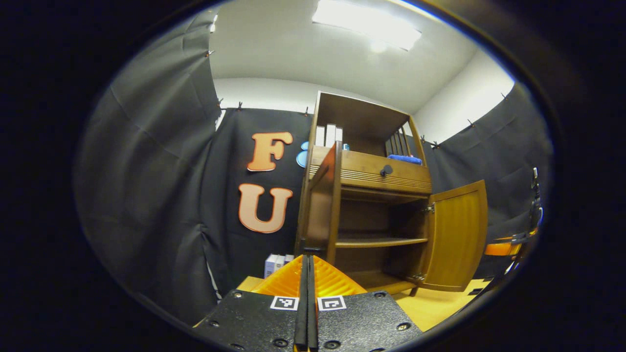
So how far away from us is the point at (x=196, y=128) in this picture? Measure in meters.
approximately 0.701 m

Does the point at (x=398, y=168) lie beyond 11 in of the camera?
yes

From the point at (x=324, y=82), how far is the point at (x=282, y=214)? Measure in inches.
approximately 87.5 in

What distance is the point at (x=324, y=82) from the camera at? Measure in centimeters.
approximately 196.3 cm

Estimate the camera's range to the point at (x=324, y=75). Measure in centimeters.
approximately 182.2 cm

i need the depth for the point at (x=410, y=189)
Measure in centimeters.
approximately 53.4 cm

